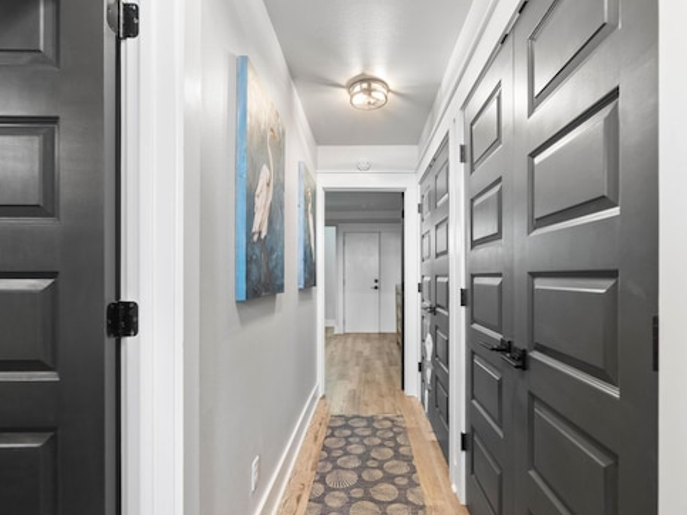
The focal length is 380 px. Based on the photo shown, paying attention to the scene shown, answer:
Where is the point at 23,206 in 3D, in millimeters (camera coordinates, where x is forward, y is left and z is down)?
(952, 746, -116)

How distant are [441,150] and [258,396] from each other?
1.95 meters

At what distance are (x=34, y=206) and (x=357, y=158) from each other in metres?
3.03

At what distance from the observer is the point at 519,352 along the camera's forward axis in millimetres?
1183

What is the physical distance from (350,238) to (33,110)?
6.90 metres

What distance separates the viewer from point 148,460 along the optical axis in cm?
97

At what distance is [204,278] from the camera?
46.4 inches

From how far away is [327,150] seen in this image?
12.3 feet

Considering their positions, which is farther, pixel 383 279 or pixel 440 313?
pixel 383 279

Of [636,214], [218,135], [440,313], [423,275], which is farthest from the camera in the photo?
[423,275]

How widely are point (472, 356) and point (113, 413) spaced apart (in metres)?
1.49

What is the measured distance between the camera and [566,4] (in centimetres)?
93

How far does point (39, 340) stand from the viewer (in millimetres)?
929

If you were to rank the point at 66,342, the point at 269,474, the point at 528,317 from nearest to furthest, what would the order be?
the point at 66,342, the point at 528,317, the point at 269,474

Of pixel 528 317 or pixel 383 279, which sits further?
pixel 383 279

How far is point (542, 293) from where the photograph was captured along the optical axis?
104 cm

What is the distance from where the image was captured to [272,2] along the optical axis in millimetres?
1848

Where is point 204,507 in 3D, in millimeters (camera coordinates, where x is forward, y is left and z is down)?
(1117, 403, 733)

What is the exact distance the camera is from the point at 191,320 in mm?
1029

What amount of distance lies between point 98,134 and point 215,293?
540 mm

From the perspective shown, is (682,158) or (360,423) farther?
(360,423)

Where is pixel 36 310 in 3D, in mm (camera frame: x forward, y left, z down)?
(933, 709, 126)

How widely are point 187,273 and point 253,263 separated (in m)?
0.55
